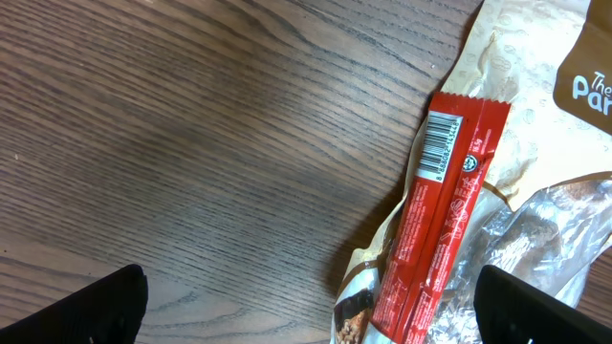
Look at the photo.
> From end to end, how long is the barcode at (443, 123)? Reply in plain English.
3.2 cm end to end.
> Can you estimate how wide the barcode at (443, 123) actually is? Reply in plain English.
Around 1.3 cm across.
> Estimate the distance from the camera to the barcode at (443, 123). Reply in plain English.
14.8 cm, roughly.
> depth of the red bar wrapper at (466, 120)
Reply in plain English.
Depth: 14.4 cm.
